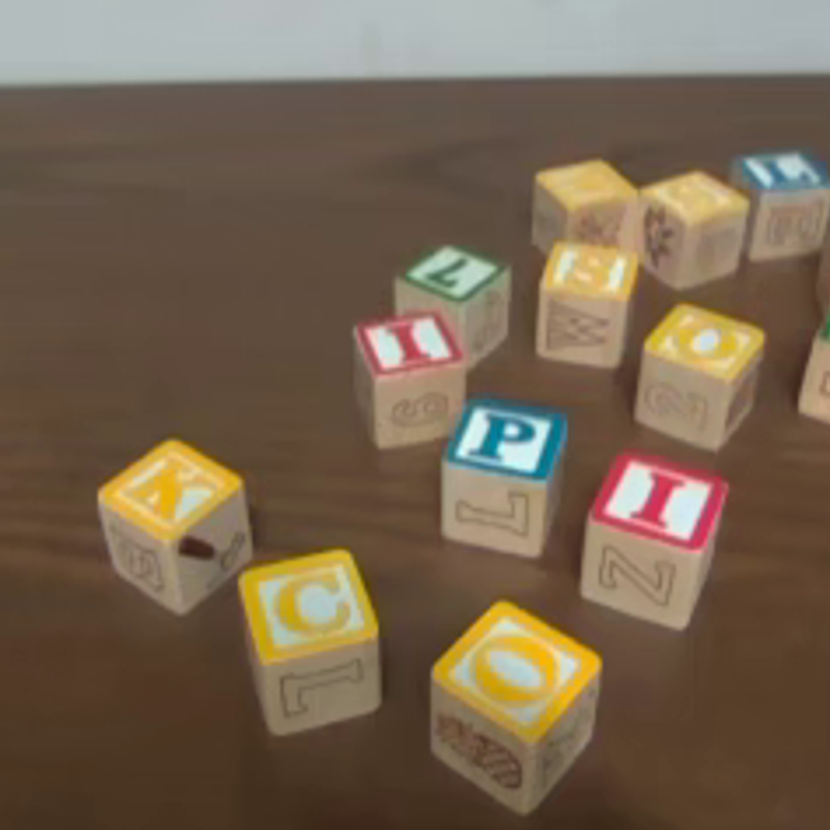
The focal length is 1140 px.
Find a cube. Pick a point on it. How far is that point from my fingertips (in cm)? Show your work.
Where the fingertips would meet: pixel (319, 775), depth ~ 9.5 cm
Cube: pixel (513, 674), depth ~ 25.9 cm
Forward = object depth - fingertip depth = 25.9 - 9.5 = 16.4 cm
Right of the fingertips ~ 4.2 cm
Down from the fingertips ~ 3.5 cm
Total distance = sqrt(forward**2 + right**2 + down**2) = sqrt(16.4**2 + 4.2**2 + 3.5**2) = 17.3 cm
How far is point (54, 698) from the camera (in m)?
0.297
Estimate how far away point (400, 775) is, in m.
0.273
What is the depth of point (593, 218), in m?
0.427
